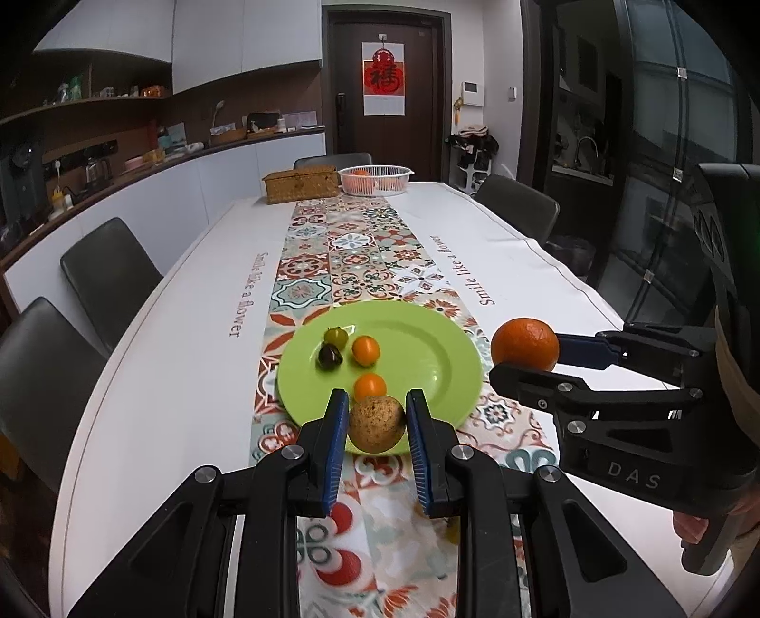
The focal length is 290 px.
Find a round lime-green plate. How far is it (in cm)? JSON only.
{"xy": [426, 352], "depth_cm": 34.1}
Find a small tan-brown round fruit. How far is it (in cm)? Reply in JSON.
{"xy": [375, 419], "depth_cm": 11.2}
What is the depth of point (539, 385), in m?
0.120
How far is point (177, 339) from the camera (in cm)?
37.7
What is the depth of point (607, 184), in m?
1.686
